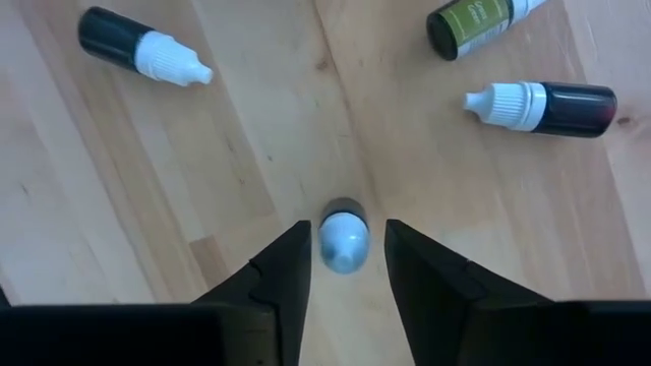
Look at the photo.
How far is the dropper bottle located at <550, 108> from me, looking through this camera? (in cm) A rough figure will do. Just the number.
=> 11
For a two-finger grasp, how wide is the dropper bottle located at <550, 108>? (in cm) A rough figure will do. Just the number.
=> 2
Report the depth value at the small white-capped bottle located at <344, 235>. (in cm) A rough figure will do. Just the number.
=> 10
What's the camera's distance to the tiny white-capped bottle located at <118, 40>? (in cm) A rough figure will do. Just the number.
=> 12
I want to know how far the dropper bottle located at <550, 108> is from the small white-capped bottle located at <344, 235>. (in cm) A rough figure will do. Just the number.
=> 8
